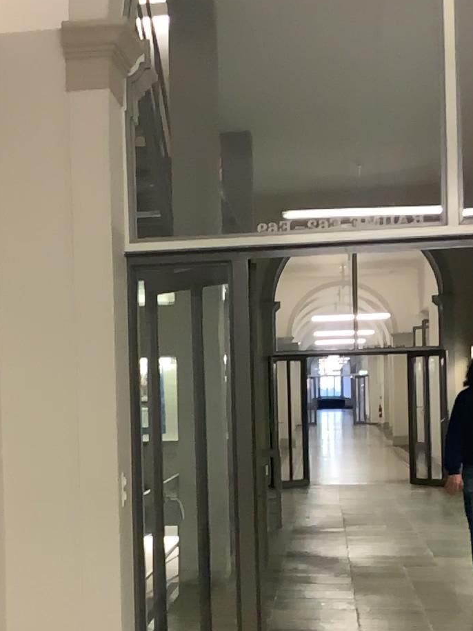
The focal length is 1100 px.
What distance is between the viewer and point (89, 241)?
4319 millimetres

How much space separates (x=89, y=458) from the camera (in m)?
4.26

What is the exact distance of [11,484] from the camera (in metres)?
4.33

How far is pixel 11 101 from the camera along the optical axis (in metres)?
4.44
